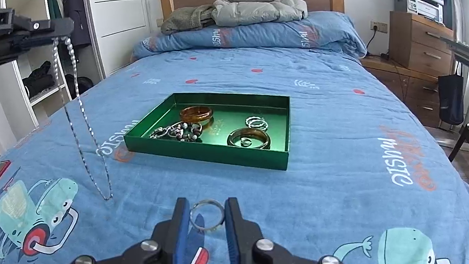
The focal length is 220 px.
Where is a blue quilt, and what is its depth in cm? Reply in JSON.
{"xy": [369, 191], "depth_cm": 24.6}
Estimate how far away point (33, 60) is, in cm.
115.9
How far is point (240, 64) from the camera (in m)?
0.884
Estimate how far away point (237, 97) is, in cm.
50.8
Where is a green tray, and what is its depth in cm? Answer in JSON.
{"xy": [232, 109], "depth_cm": 50.6}
